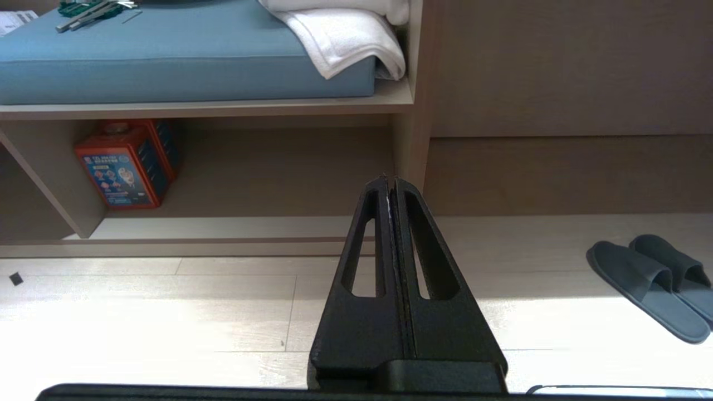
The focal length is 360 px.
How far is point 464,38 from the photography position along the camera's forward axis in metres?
1.071

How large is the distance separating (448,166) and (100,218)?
1009 mm

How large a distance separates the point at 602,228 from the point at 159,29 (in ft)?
3.792

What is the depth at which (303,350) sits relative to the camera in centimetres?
76.2

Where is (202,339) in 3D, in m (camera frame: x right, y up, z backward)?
(-0.339, -0.294, -0.782)

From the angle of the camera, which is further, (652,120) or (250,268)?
(652,120)

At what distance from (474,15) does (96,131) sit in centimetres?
105.4

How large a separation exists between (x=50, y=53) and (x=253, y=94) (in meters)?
0.352

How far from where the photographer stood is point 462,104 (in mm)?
1213

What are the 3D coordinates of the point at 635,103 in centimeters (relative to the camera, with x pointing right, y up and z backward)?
(92.1, 33.4, -120.2)

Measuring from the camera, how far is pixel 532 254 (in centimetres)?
92.8

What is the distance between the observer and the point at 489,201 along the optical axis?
3.500 feet

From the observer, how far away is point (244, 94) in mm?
661

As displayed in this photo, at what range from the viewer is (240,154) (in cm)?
112.3

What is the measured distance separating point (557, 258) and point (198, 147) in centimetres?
108.7

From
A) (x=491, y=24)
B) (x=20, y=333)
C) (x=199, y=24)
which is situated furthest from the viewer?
(x=491, y=24)

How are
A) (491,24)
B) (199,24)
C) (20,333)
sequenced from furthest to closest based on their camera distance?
(491,24)
(20,333)
(199,24)

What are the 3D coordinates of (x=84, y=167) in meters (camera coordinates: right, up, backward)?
(-0.665, 0.087, -0.873)

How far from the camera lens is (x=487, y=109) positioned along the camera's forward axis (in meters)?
1.224

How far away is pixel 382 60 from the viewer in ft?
2.081

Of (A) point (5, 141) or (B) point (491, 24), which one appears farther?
(B) point (491, 24)

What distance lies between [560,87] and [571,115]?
12.5 centimetres

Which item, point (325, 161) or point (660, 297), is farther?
point (325, 161)
